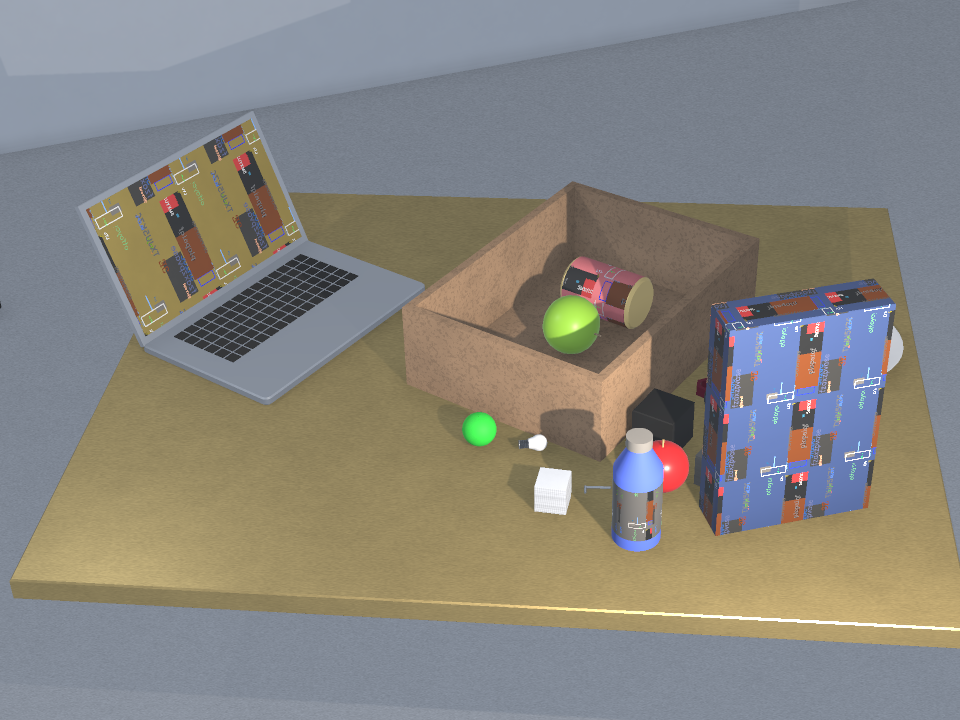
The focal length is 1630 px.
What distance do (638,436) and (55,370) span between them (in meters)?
1.852

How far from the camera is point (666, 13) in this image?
460.1 centimetres

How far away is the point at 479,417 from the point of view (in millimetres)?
2015

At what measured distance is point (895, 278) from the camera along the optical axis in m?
2.332

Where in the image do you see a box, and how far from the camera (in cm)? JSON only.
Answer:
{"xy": [793, 404], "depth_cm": 180.1}

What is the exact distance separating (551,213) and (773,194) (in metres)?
1.676

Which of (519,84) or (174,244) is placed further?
(519,84)

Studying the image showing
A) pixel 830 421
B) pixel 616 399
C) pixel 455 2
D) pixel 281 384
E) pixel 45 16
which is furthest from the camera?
pixel 455 2

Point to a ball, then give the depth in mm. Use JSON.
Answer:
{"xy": [479, 429], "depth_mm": 2009}

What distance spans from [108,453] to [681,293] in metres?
0.823

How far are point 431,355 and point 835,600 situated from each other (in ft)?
1.993

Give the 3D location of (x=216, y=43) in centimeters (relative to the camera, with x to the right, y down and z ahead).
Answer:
(-67.5, -81.1, 418.4)

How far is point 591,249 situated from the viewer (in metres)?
2.372

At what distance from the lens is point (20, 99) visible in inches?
160.72

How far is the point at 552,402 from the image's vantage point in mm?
2003

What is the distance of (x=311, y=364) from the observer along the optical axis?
2.174 m

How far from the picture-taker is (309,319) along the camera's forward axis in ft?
7.430

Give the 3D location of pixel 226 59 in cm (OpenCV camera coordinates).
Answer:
(-65.4, -77.6, 421.6)

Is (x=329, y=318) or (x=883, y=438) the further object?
(x=329, y=318)
